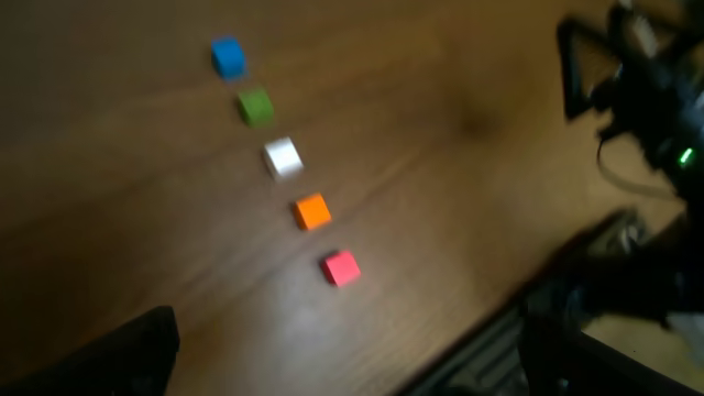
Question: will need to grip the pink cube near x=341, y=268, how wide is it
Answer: 0.032 meters.

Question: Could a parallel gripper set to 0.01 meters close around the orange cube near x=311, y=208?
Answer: No.

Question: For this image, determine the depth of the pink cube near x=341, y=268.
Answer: 0.340 meters.

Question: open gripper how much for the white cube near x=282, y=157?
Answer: 0.032 meters.

